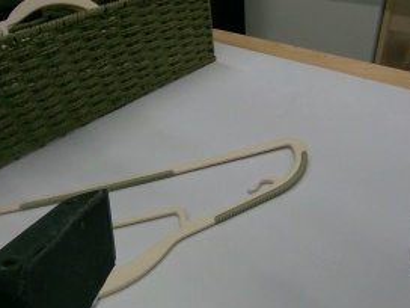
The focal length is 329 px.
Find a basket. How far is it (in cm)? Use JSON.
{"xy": [65, 84], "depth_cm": 37.5}
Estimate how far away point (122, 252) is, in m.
0.261
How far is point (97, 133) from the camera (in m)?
0.399
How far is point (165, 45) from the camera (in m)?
0.450
